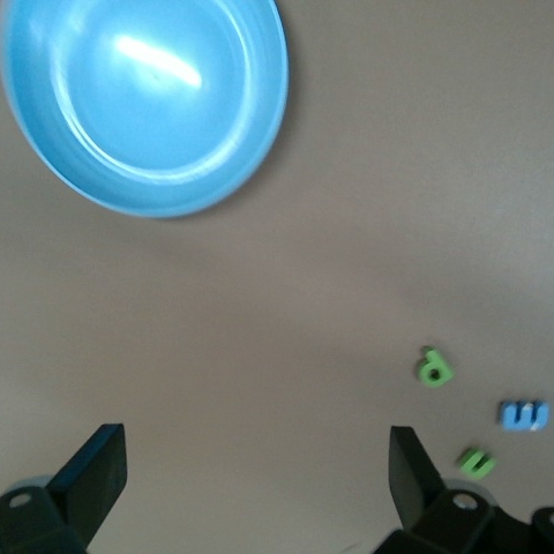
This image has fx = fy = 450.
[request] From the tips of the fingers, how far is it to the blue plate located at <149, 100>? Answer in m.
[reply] 0.271
